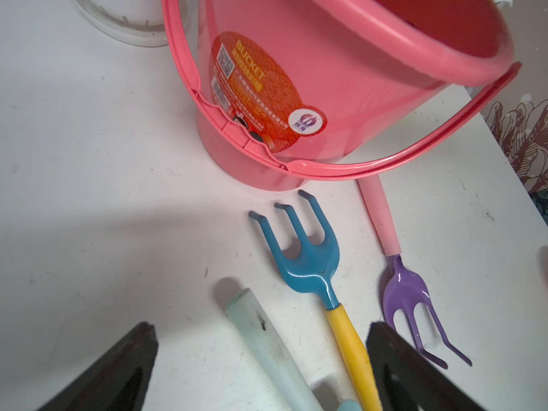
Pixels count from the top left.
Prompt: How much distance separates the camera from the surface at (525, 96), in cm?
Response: 55.7 centimeters.

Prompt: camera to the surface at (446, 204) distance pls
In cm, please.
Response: 38.0 centimeters.

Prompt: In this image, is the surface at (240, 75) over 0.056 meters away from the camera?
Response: Yes.

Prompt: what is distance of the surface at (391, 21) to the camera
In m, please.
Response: 0.084 meters.

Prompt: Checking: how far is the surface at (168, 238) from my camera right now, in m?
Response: 0.196 meters.

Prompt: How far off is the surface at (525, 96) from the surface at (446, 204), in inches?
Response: 16.7 inches.

